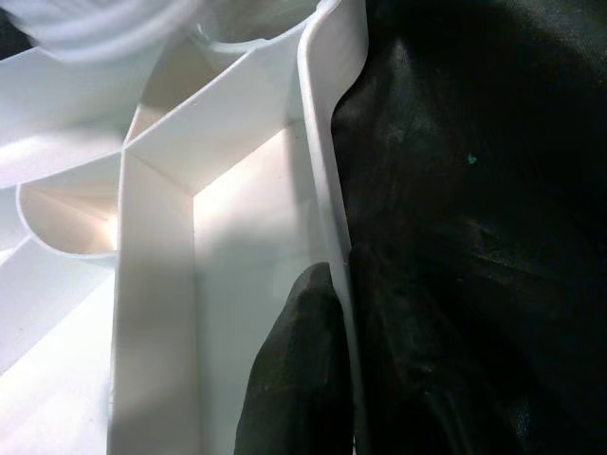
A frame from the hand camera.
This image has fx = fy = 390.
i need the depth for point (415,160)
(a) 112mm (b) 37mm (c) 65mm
a
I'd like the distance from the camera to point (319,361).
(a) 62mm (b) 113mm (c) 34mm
a
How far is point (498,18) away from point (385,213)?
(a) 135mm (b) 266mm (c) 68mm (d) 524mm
c
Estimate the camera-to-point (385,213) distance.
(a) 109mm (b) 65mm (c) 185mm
a
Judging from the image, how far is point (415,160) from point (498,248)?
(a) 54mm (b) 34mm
b
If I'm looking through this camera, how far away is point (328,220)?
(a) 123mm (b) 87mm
b
